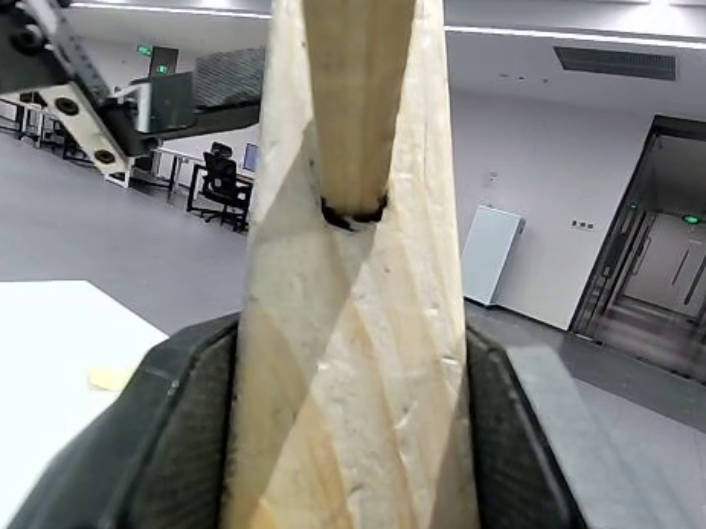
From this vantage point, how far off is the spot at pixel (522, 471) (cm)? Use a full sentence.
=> Along the camera's viewing axis, the spot at pixel (522, 471) is 5.9 centimeters out.
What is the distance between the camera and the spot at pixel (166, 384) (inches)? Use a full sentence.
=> In this image, the depth of the spot at pixel (166, 384) is roughly 2.6 inches.
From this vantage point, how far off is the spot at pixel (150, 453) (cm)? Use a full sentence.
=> From the lens, the spot at pixel (150, 453) is about 5.5 centimeters away.
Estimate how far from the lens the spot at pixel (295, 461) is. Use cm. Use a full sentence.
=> The estimated depth of the spot at pixel (295, 461) from the camera is 7.3 centimeters.
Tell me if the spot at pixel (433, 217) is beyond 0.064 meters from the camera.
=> yes
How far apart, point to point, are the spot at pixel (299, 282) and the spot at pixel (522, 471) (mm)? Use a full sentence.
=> The spot at pixel (299, 282) and the spot at pixel (522, 471) sit about 46 millimeters from each other.
